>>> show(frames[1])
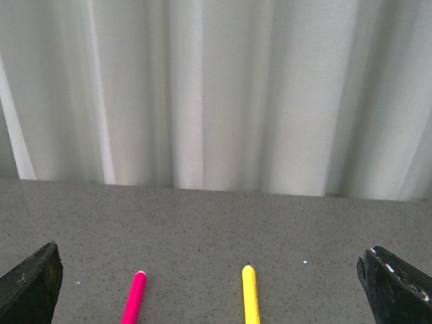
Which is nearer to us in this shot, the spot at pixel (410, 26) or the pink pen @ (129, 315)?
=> The pink pen @ (129, 315)
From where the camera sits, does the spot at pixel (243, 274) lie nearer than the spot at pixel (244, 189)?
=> Yes
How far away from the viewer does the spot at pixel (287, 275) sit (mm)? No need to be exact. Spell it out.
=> Five hundred eight millimetres
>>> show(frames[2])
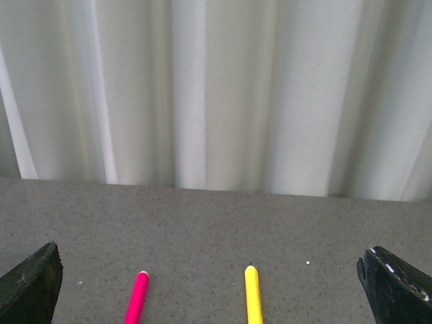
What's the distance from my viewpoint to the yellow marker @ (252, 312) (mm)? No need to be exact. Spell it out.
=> Four hundred thirty-four millimetres
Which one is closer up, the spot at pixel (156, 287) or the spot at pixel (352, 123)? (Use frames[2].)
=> The spot at pixel (156, 287)
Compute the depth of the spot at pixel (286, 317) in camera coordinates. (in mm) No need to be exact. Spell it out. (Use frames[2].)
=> Four hundred forty-one millimetres
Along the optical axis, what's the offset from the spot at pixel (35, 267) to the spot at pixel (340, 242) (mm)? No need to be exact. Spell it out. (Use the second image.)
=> Four hundred ninety-three millimetres
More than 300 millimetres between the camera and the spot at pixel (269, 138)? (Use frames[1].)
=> Yes
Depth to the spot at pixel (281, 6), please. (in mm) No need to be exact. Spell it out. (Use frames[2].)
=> Five hundred seventy-one millimetres
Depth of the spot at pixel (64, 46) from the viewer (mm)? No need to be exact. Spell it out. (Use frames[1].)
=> Six hundred fifteen millimetres
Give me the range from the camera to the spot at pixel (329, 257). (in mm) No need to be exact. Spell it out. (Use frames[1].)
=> Five hundred forty-three millimetres
